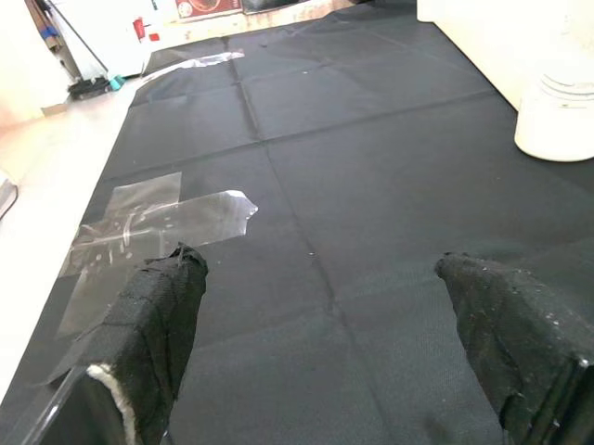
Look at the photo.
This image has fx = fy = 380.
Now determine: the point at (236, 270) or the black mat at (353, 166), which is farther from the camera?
The black mat at (353, 166) is deeper.

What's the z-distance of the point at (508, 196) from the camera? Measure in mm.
About 239 mm.

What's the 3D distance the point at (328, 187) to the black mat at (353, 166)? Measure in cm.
About 3.3 cm apart.

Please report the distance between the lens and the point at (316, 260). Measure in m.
The camera is 0.227 m from the point at (316, 260).

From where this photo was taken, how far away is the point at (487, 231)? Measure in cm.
The camera is 22.0 cm from the point at (487, 231).

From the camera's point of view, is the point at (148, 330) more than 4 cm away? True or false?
true

